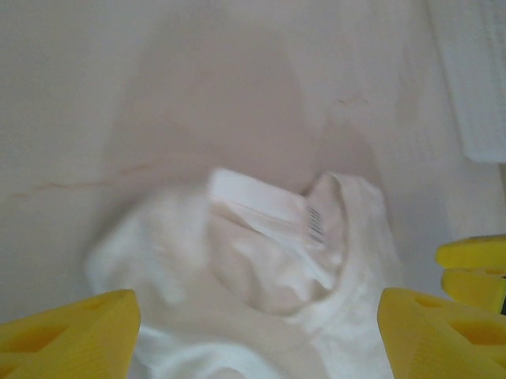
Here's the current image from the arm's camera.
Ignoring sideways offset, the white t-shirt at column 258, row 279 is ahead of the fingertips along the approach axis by seven centimetres.
